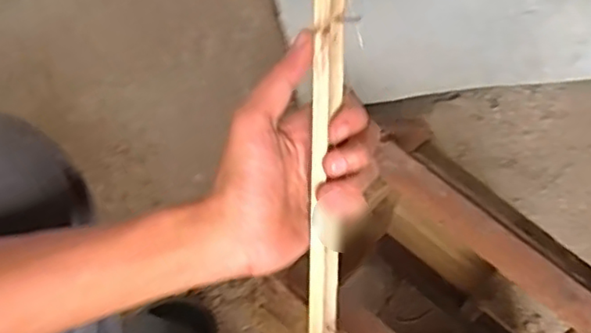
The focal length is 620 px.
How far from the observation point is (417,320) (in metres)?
0.79

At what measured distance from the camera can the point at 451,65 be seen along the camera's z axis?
3.301 feet

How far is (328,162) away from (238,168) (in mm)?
55

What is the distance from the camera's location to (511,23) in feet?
3.42

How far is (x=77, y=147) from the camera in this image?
0.93m

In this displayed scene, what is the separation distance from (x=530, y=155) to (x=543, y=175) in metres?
0.04

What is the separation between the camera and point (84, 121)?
3.133 ft

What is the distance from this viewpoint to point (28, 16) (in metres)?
1.08

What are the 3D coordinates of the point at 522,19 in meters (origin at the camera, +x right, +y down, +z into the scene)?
(0.379, -0.242, 1.048)

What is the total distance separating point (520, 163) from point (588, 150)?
4.49 inches

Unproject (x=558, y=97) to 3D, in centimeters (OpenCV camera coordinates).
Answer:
(42.1, -10.8, 99.0)

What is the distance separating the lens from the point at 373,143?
14.36 inches

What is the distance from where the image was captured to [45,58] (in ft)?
3.34

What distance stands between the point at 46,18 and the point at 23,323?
34.17 inches

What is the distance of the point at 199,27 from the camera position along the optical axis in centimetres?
108.1

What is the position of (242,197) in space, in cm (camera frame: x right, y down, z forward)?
(-2.7, 1.7, 32.7)
